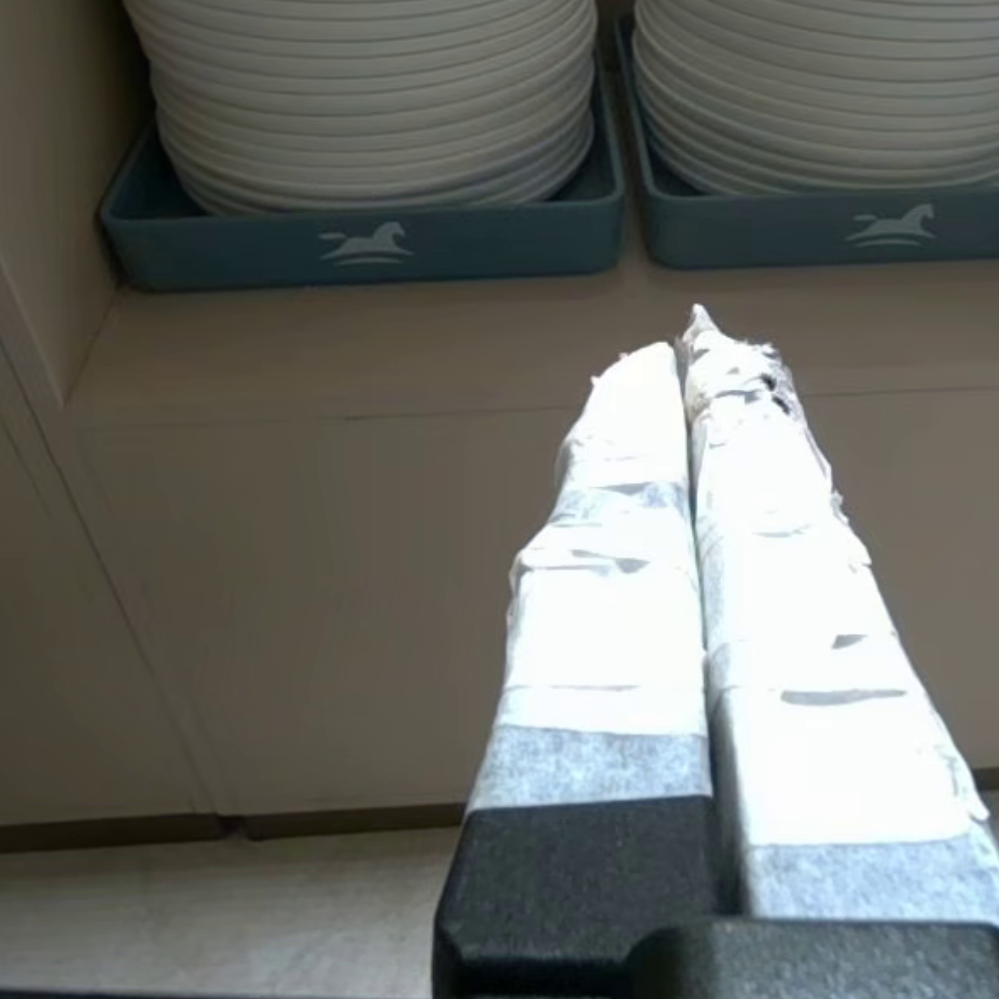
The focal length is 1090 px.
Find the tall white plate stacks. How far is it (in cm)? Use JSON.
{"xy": [351, 4], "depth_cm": 47.1}
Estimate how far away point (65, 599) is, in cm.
56.8
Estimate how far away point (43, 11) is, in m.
0.47
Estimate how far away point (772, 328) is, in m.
0.52
